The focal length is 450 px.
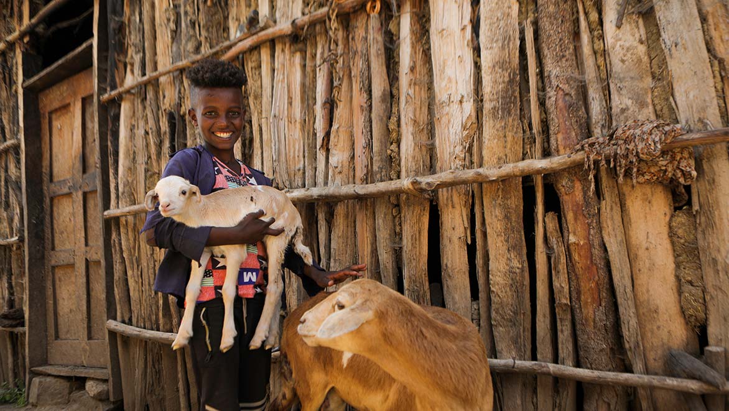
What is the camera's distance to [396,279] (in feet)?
10.8

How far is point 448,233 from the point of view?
301 cm

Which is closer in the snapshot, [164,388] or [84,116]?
[164,388]

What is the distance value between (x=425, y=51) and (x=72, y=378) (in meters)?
6.05

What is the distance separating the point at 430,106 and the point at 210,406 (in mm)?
2332

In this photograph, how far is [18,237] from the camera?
6.27m

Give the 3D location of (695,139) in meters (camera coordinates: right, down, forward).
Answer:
(1.53, -0.30, 2.05)

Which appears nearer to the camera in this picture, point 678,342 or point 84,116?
point 678,342

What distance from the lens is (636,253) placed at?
93.5 inches

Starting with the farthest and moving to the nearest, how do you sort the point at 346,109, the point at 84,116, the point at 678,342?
1. the point at 84,116
2. the point at 346,109
3. the point at 678,342

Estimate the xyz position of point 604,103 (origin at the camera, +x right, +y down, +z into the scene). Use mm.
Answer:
(1348, -572, 2498)

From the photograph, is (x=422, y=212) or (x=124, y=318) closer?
(x=422, y=212)

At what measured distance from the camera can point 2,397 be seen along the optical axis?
629cm

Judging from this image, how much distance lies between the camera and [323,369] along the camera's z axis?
2734 millimetres

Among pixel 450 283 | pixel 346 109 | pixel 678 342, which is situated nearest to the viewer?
pixel 678 342

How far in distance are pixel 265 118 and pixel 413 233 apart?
1.85m

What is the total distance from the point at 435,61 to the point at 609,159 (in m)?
1.33

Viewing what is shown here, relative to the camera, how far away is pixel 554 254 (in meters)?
2.63

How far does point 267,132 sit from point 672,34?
9.99ft

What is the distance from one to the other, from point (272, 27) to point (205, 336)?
9.24ft

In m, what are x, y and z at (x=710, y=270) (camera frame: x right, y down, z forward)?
(1.70, 0.32, 2.19)

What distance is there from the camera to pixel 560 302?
2586 mm

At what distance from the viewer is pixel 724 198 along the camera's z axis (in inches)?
84.9
